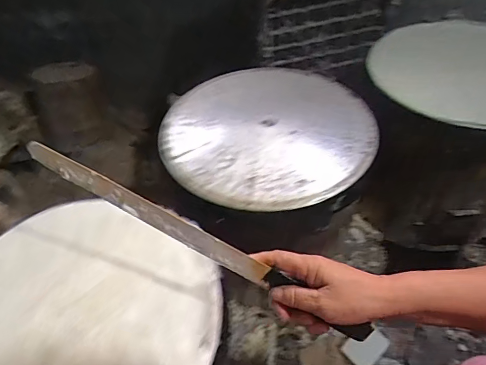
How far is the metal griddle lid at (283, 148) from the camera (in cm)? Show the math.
Opposite edges: (157, 138), (380, 138)
Physical size ≈ 40.2 cm
Apparent size = 380 − 157 = 223 px
Focal length ≈ 400 px
Depth = focal length × physical size ÷ apparent size = 400 × 40.2 ÷ 223 = 72.1 cm
